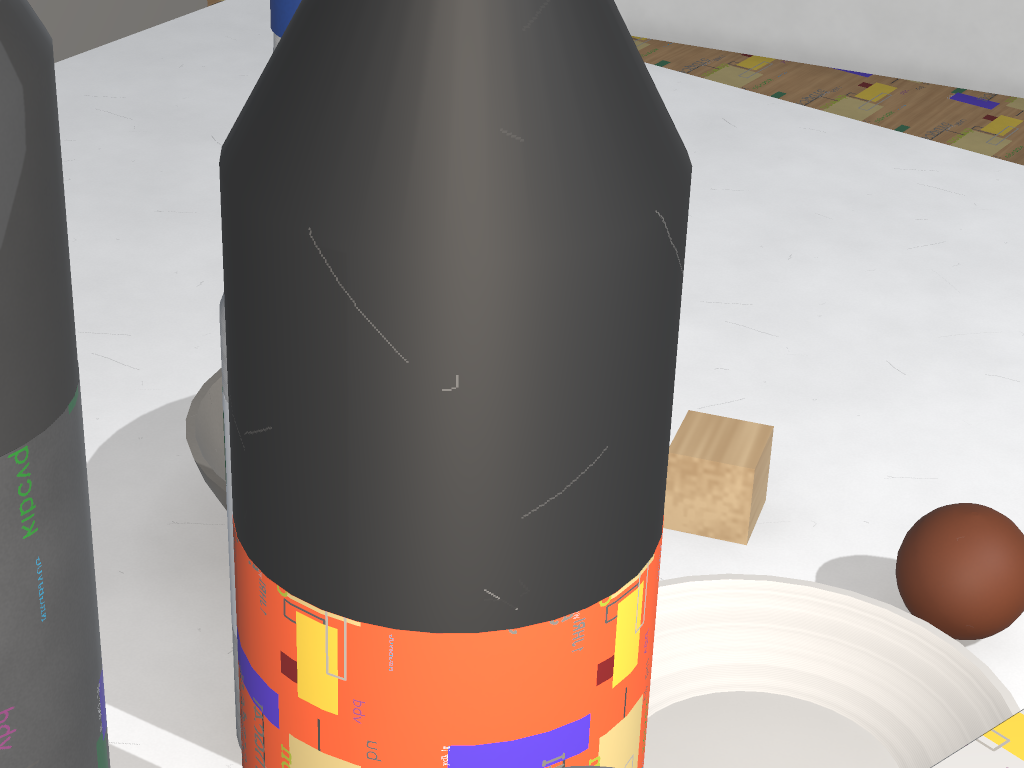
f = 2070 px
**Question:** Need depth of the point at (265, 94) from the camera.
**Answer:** The camera is 0.370m from the point at (265, 94).

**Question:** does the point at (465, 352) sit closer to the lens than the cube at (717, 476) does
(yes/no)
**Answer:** Yes

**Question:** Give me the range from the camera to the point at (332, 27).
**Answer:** 0.357m.

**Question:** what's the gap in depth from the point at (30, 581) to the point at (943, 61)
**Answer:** The point at (943, 61) is 2.497m farther back.

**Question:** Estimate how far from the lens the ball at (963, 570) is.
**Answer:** 0.628m from the camera.

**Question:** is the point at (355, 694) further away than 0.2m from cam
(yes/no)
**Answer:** Yes

